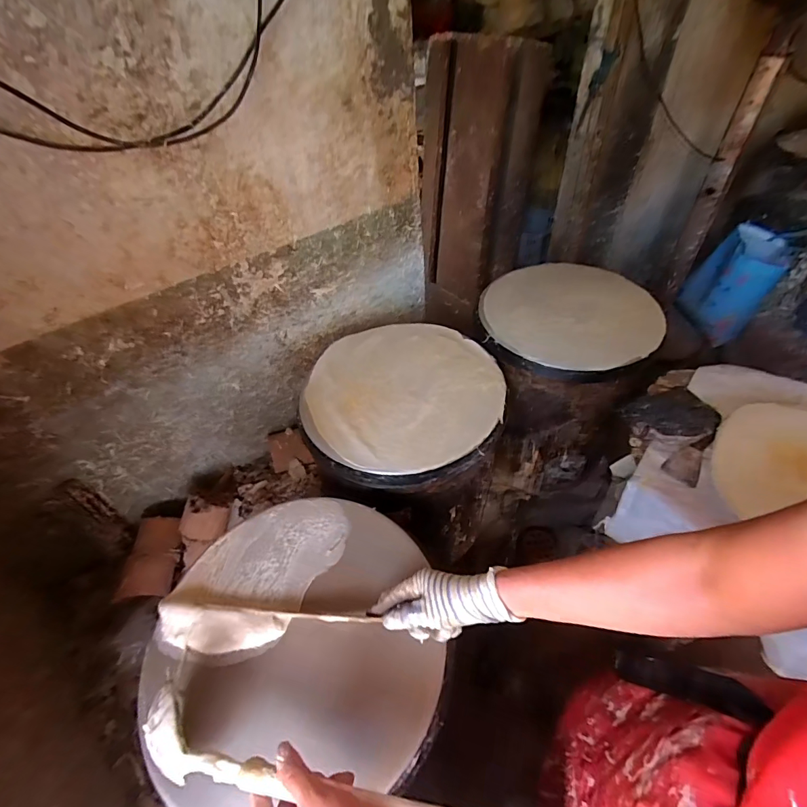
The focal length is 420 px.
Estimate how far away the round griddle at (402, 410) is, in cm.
77.0
